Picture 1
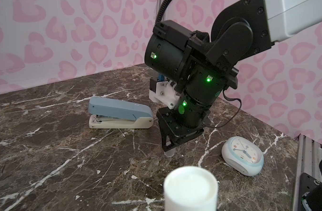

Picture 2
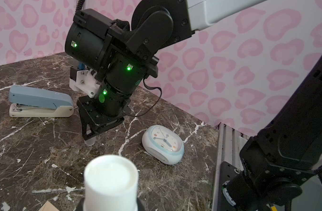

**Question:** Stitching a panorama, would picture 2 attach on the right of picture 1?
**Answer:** Yes.

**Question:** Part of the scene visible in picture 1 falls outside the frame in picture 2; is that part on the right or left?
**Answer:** Left.

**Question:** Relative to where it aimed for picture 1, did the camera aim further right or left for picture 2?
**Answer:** Right.

